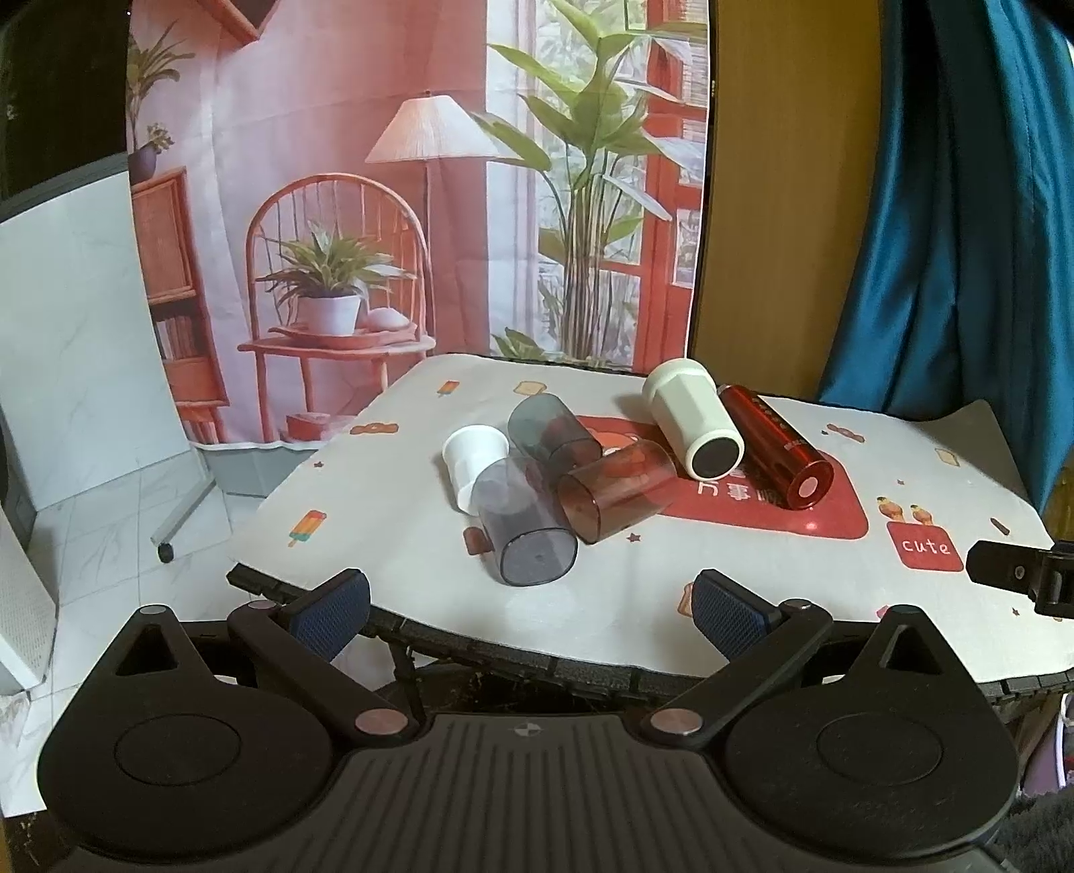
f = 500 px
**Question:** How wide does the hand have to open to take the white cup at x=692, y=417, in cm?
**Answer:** 7 centimeters, roughly.

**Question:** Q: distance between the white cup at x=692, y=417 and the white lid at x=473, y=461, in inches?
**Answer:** Close to 9 inches.

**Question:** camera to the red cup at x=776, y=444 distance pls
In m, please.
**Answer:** About 0.47 meters from the camera.

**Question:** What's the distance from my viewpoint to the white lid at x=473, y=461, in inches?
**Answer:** Roughly 17 inches.

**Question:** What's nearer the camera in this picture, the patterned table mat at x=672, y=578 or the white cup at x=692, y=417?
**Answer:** The patterned table mat, it seems.

